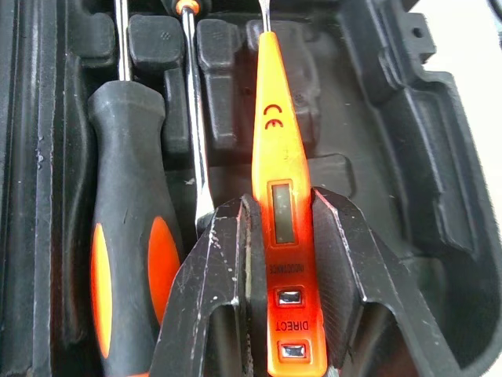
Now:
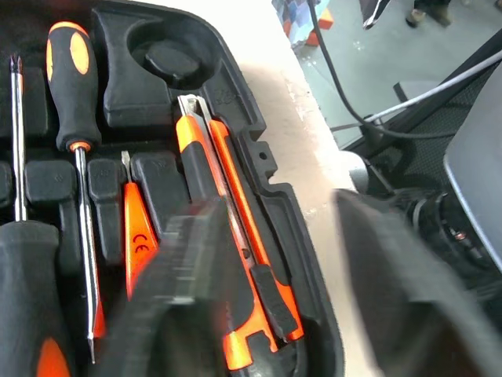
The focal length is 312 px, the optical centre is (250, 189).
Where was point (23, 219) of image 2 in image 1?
[128, 80]
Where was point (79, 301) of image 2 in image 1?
[186, 184]
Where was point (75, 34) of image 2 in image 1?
out of view
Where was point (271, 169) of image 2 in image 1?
[428, 51]
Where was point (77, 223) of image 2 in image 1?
[184, 94]
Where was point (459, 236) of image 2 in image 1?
out of view
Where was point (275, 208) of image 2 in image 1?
[426, 105]
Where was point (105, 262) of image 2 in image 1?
[215, 144]
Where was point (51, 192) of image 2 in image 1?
[157, 52]
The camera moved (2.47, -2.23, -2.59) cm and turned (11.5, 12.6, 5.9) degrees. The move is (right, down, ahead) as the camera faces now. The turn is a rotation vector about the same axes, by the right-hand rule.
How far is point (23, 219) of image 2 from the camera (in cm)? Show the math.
In image 1: (128, 80)
Lens distortion: small
With the camera's turn undone = (128, 80) rotated by (-11.5, -12.6, -5.9) degrees = (40, 155)
Disparity in y = 155 - 219 = -64 px
Pixels from centre = 155 - 189 = -34 px
Depth = (focal length * move down - pixels from centre * move ahead) / disparity = (312 * (-2.23) - (-34) * (-2.59)) / (-64) = (-695.76 - 88.06) / (-64) = -783.82 / (-64) = 12.2 cm
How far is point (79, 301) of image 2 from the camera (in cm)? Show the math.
In image 1: (186, 184)
Lens distortion: small
With the camera's turn undone = (186, 184) rotated by (-11.5, -12.6, -5.9) degrees = (111, 261)
Disparity in y = 261 - 301 = -40 px
Pixels from centre = 261 - 189 = 72 px
Depth = (focal length * move down - pixels from centre * move ahead) / disparity = (312 * (-2.23) - 72 * (-2.59)) / (-40) = (-695.76 - (-186.48)) / (-40) = -509.28 / (-40) = 12.7 cm
